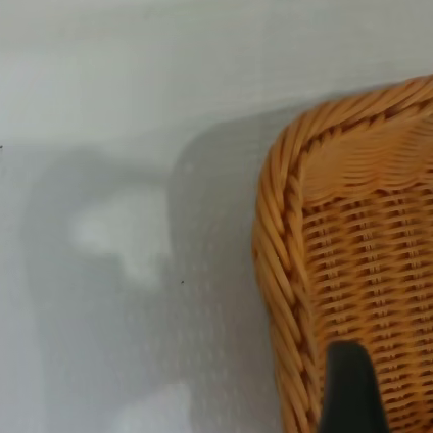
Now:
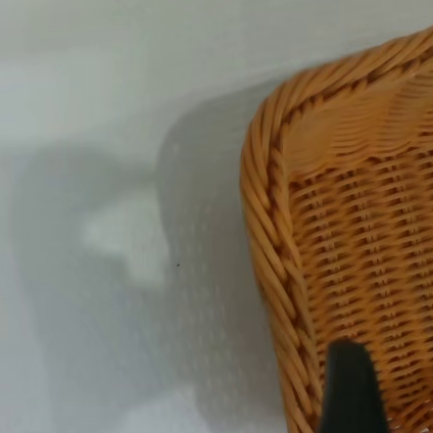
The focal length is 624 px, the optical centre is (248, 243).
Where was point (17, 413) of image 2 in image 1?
[12, 418]
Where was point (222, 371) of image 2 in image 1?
[217, 390]
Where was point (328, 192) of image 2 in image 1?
[334, 221]
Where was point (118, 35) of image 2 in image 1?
[142, 52]
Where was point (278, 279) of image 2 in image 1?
[286, 302]
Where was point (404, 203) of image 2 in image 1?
[408, 237]
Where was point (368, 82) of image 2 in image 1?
[385, 117]
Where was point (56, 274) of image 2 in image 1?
[62, 282]
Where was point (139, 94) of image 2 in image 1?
[157, 111]
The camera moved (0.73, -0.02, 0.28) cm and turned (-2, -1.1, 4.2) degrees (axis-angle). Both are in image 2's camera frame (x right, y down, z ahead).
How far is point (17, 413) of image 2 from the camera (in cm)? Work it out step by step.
Same point in image 1: (12, 418)
Lens distortion: small
Corrected for the turn = (12, 418) rotated by (2, 1.1, -4.2) degrees = (40, 410)
Disparity in x = 40 - 17 = 23 px
Pixels from centre = 40 - 248 = -208 px
Depth = (focal length * move right - pixels from centre * move ahead) / disparity = (624 * 0.73 - (-208) * 0.28) / 23 = (455.52 - (-58.24)) / 23 = 513.76 / 23 = 22.3 cm
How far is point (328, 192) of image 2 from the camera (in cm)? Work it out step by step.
Same point in image 1: (334, 221)
Lens distortion: small
Corrected for the turn = (334, 221) rotated by (2, 1.1, -4.2) degrees = (344, 192)
Disparity in x = 344 - 328 = 16 px
Pixels from centre = 344 - 248 = 96 px
Depth = (focal length * move right - pixels from centre * move ahead) / disparity = (624 * 0.73 - 96 * 0.28) / 16 = (455.52 - 26.88) / 16 = 428.64 / 16 = 26.8 cm
